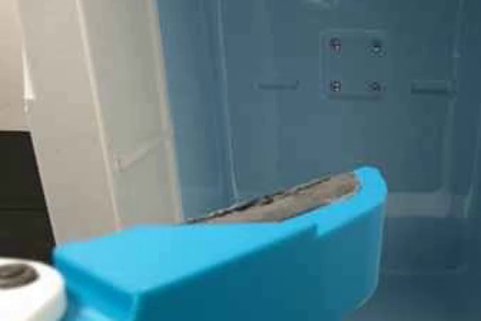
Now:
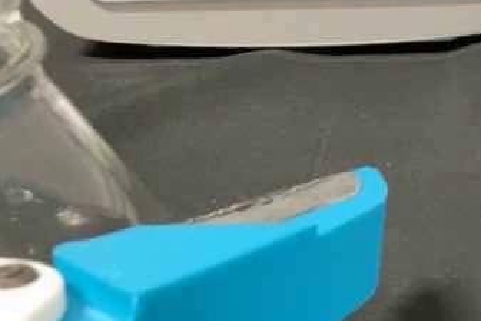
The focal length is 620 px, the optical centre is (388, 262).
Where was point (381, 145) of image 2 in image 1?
out of view
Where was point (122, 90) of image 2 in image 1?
out of view
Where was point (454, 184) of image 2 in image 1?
out of view
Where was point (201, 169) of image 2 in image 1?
out of view
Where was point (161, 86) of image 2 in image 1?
out of view
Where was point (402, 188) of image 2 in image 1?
out of view
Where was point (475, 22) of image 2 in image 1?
out of view
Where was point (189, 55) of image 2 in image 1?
out of view
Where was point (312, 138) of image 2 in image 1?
out of view
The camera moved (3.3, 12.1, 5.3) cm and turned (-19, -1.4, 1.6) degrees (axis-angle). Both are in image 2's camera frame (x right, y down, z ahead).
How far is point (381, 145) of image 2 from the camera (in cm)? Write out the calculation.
Match in image 1: out of view, so can't triangulate
Depth by eye ≈ 28.0 cm
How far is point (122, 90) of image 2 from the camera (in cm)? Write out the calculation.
Match in image 1: out of view, so can't triangulate
Depth by eye ≈ 32.4 cm
